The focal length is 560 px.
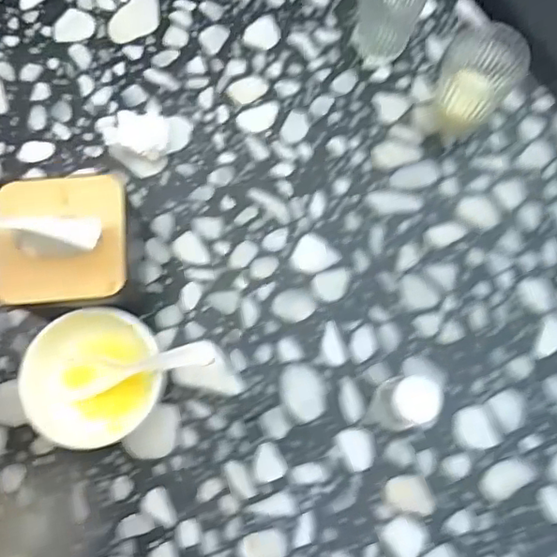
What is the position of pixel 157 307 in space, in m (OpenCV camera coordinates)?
(-0.116, 0.027, 0.530)

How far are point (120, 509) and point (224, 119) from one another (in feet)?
1.268

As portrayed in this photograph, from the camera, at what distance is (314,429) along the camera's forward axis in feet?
1.640

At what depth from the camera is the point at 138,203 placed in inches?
21.71

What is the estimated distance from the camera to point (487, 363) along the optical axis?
51.4 cm

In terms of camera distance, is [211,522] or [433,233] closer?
[211,522]

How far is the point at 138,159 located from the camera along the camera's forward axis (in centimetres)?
55.6

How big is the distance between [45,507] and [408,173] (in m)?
0.462

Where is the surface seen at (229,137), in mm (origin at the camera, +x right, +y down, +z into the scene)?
(-51, -145, 572)

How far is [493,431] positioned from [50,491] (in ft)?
1.309

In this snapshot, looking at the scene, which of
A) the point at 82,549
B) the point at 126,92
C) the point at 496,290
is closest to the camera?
the point at 82,549

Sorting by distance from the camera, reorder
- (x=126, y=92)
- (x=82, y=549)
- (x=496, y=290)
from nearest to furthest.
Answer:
(x=82, y=549), (x=496, y=290), (x=126, y=92)

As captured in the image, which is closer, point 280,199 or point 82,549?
point 82,549

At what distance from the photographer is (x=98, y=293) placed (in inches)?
17.39

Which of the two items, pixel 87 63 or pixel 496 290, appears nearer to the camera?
pixel 496 290

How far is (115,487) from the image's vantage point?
49.1 cm

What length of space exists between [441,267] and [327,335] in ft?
0.423

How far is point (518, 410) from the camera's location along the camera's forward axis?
50.3cm

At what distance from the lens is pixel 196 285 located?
0.535m

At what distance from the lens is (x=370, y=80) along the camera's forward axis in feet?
1.932

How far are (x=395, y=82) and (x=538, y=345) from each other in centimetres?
30.3

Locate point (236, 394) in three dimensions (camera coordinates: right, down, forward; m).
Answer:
(-0.038, 0.106, 0.510)

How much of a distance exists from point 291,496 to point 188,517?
9.2 centimetres
